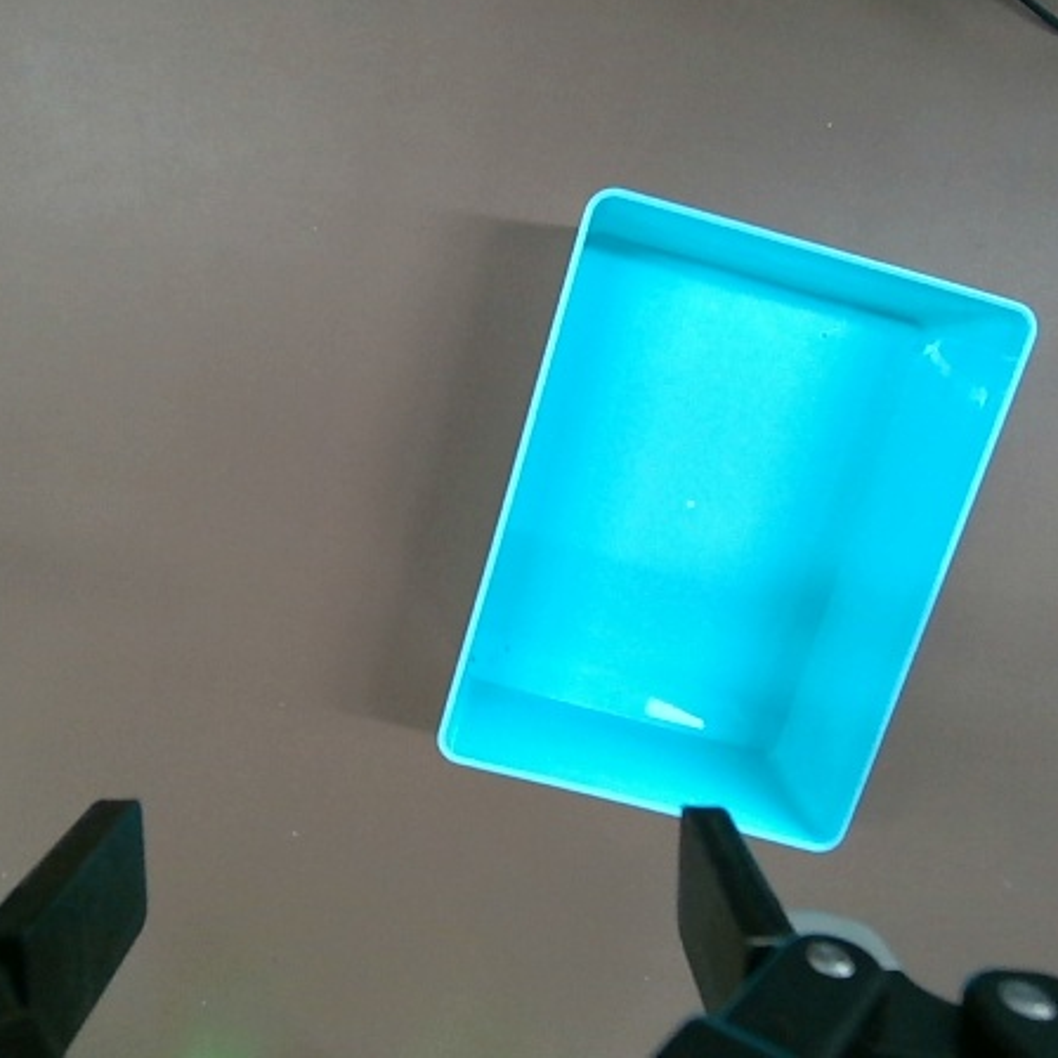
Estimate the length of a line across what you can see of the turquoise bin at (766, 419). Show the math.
Physical size ≈ 25.2 cm
Edges: (512, 467), (937, 587)
Size in the image = √((937 - 512)² + (587 - 467)²) = 442 px
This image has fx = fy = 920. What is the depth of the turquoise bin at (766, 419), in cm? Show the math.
Distance = focal length · physical size / size in the image = 920 · 25.2 / 442 = 52.5 cm
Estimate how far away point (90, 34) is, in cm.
53.5
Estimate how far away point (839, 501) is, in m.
0.58
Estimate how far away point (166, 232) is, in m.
0.56
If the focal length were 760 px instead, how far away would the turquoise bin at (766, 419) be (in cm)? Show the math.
Distance = focal length · physical size / size in the image = 760 · 25.2 / 442 = 43.3 cm
